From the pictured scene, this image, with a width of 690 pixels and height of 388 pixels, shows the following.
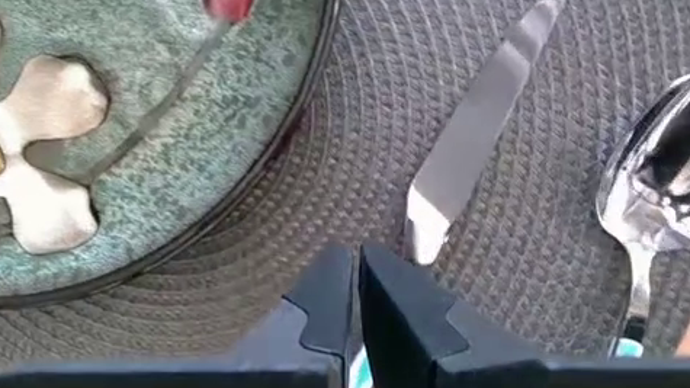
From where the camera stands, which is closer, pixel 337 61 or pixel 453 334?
pixel 453 334

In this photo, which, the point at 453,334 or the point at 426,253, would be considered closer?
the point at 453,334

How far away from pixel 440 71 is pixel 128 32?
109 mm

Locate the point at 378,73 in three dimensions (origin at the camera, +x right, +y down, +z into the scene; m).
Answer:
(0.011, -0.041, 0.160)

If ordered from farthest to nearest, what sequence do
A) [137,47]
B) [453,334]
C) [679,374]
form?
[137,47]
[453,334]
[679,374]

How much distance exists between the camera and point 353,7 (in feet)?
0.522

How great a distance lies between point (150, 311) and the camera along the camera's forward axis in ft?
0.535

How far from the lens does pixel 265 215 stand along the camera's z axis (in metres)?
0.162

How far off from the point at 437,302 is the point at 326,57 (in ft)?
0.348

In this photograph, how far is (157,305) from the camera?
0.163 m

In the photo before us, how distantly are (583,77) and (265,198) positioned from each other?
0.115m

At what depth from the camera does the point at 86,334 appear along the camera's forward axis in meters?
0.163

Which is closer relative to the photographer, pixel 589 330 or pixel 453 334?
pixel 453 334

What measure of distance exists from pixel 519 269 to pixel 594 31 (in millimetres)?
84

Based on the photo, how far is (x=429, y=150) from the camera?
0.531ft

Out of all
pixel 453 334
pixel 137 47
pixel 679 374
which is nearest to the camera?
pixel 679 374

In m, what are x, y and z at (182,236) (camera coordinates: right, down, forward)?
(-0.056, 0.015, 0.160)

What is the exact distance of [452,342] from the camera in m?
0.063

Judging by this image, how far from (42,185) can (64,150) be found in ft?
0.048

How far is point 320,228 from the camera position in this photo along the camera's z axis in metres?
0.162

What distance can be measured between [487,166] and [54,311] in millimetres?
160

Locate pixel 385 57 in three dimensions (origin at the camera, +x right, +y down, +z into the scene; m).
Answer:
(0.014, -0.046, 0.160)

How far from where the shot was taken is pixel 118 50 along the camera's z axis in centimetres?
15.8
